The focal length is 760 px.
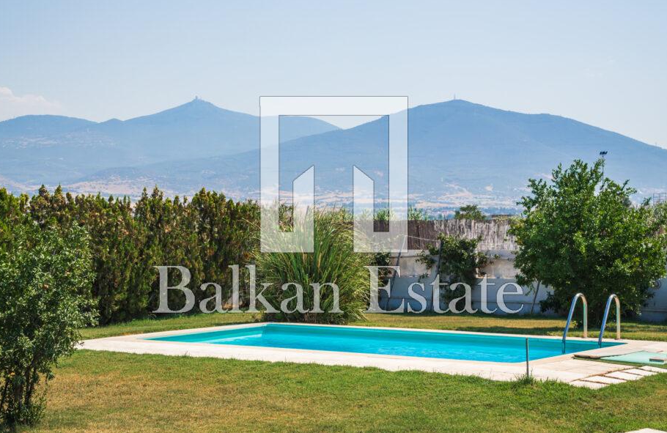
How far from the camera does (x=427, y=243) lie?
21.2m

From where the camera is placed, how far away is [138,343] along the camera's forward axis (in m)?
11.2

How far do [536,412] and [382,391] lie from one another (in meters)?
1.51

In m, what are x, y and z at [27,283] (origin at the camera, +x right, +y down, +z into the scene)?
(-2.28, 0.50, 5.71)

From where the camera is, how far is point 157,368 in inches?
349

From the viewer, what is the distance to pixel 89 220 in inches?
569

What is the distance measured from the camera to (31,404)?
6103 mm

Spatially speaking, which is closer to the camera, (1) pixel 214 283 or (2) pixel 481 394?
(2) pixel 481 394

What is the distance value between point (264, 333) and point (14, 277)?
27.9ft

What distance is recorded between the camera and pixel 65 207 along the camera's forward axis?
1435 cm

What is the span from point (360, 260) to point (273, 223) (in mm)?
1927

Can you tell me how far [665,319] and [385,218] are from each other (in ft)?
32.8

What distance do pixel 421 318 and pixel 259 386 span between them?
9268 millimetres

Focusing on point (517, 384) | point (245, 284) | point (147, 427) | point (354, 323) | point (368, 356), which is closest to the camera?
point (147, 427)

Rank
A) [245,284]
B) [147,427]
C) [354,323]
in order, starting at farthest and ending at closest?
[245,284]
[354,323]
[147,427]

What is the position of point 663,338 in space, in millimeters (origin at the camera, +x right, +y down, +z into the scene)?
(4819, 1775, 11133)

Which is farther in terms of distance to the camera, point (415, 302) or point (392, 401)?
point (415, 302)

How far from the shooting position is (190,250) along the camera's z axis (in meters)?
16.5

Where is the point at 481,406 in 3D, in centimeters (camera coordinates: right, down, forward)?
(124, 160, 644)

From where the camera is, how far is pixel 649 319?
1600cm

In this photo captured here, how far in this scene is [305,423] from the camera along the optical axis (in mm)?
6038

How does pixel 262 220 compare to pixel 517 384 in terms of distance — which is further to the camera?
pixel 262 220

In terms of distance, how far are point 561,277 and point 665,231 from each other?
2769 mm
